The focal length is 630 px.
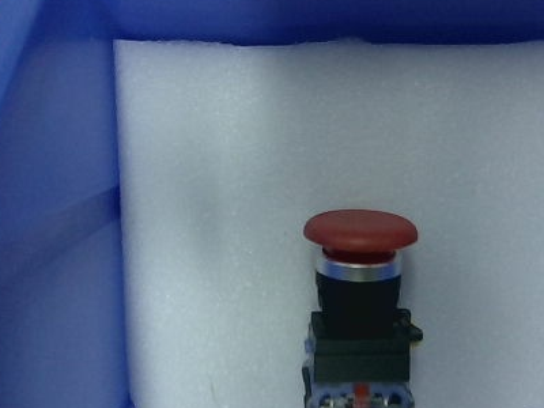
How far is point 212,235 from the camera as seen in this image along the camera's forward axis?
0.791 feet

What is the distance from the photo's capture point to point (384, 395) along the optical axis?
0.709 feet

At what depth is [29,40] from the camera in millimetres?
164

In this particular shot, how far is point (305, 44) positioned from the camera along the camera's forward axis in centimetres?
22.8

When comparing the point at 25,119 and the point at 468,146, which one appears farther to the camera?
the point at 468,146

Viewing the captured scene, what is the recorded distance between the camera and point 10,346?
0.16 meters

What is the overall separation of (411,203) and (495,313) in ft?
0.18

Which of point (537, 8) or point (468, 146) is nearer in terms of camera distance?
point (537, 8)

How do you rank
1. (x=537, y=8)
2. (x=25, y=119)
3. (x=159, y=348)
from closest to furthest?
(x=25, y=119), (x=537, y=8), (x=159, y=348)

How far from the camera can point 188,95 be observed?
0.23 m

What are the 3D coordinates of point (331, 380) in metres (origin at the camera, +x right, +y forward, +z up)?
(0.020, 0.214, -0.060)

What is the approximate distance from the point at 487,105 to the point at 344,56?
0.06 m

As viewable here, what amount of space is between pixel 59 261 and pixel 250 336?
8.8cm

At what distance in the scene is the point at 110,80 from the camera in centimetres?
22.6

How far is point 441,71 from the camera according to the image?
22.8cm

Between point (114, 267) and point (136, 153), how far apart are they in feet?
0.14

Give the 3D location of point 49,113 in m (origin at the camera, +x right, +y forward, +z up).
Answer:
(-0.062, 0.177, 0.025)

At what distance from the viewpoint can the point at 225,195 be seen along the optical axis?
23.9 centimetres

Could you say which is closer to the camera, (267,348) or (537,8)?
(537,8)

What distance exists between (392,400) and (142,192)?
118 millimetres

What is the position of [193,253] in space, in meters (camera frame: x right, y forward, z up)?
(-0.030, 0.243, -0.019)

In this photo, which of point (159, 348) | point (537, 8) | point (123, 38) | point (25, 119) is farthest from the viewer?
point (159, 348)

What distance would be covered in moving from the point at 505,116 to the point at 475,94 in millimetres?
14
